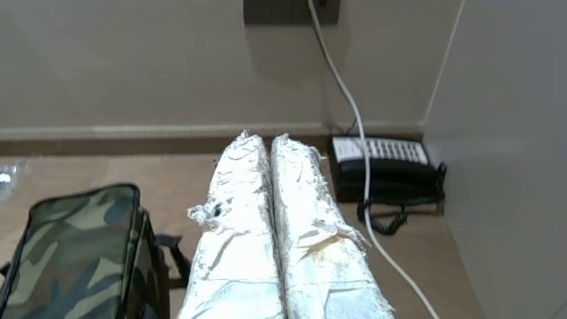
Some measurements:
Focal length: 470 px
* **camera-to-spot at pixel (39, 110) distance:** 97.6 centimeters
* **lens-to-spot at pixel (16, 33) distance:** 85.3 centimeters
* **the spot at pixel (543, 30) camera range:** 68.5 centimeters
